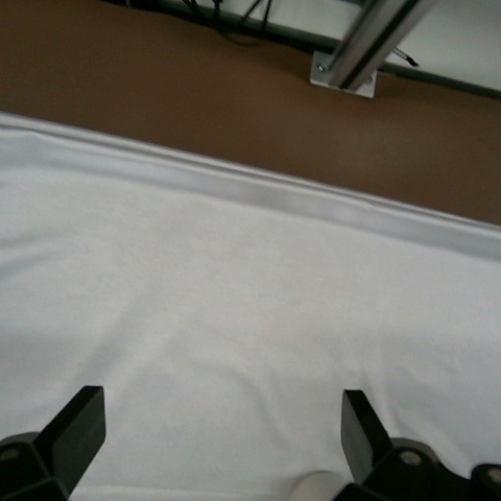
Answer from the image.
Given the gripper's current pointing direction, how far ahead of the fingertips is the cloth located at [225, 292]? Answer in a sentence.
The approach depth from the fingertips to the cloth located at [225, 292] is about 27.9 centimeters.

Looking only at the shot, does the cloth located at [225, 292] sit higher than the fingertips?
Yes.

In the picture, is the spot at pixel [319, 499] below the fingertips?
Yes.

